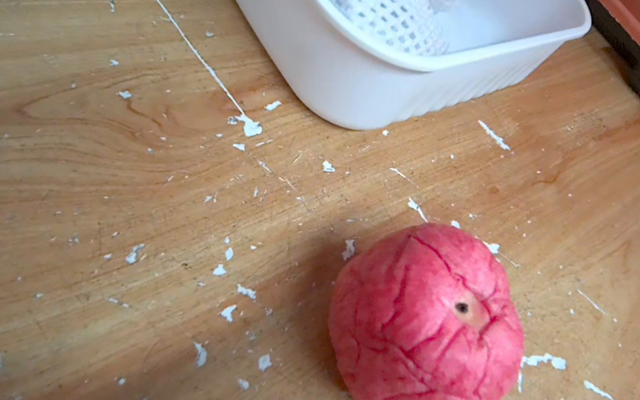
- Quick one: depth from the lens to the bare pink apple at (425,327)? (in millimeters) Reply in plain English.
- Measured from the camera, the bare pink apple at (425,327) is 144 millimeters away.
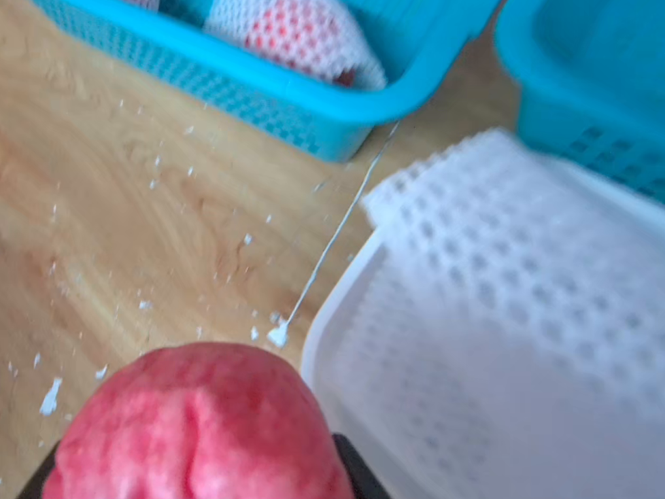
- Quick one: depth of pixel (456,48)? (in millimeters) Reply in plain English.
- Measured from the camera, pixel (456,48) is 201 millimeters away.
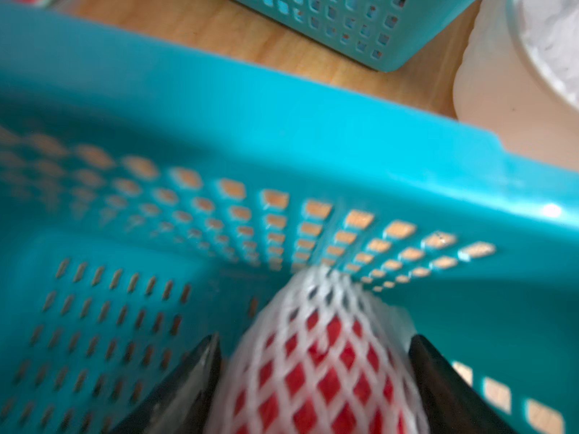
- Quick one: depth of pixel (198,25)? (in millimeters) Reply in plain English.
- Measured from the camera, pixel (198,25) is 167 millimeters away.
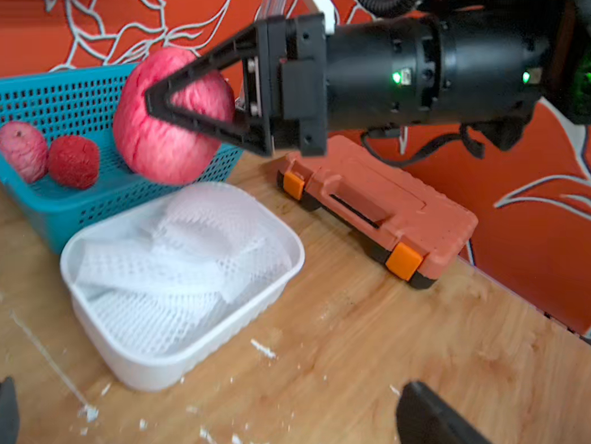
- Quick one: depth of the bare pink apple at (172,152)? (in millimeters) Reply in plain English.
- Measured from the camera, the bare pink apple at (172,152) is 218 millimeters away.
